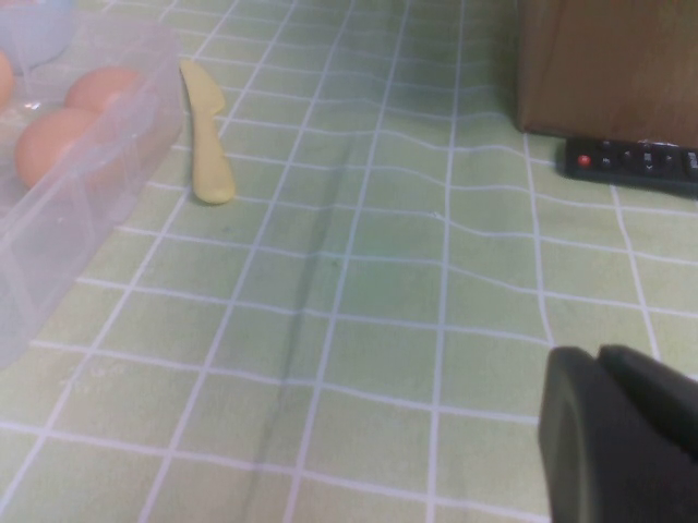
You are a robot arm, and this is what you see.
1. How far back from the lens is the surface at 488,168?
about 39.3 centimeters
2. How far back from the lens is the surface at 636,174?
about 38.3 centimeters
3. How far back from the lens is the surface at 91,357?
about 28.0 centimeters
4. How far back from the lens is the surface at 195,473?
about 24.1 centimeters
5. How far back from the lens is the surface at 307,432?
about 25.4 centimeters
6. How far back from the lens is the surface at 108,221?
about 33.7 centimeters
